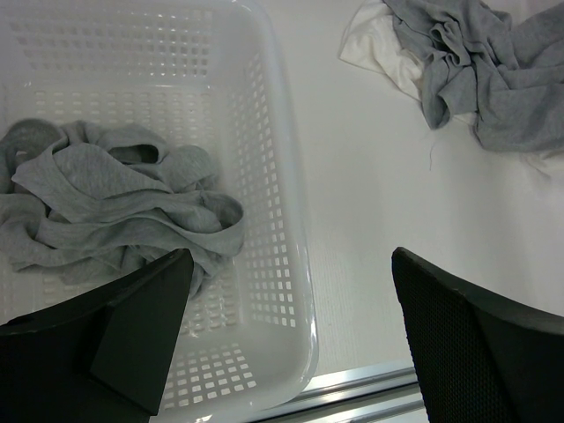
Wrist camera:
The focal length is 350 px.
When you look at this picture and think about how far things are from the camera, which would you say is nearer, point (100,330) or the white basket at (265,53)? Point (100,330), by the look of it.
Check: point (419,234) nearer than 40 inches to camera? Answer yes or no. yes
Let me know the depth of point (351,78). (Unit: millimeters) That's 452 millimeters.
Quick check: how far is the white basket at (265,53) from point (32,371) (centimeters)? The distance is about 29.7 centimeters.
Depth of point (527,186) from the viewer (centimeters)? I'd say 52.2 centimeters.
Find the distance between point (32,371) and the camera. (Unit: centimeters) Around 6.0 centimeters.
